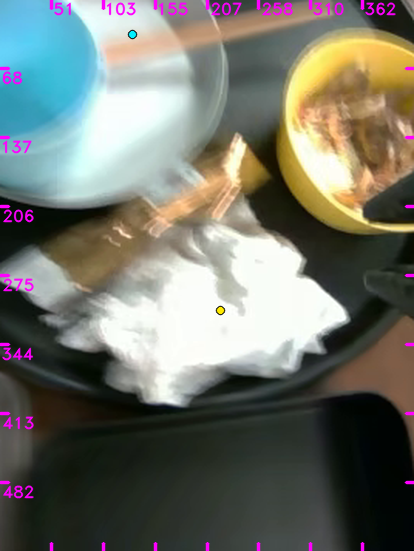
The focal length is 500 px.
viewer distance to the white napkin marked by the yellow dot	255 mm
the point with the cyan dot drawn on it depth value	301 mm
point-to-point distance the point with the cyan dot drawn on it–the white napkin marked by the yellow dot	181 mm
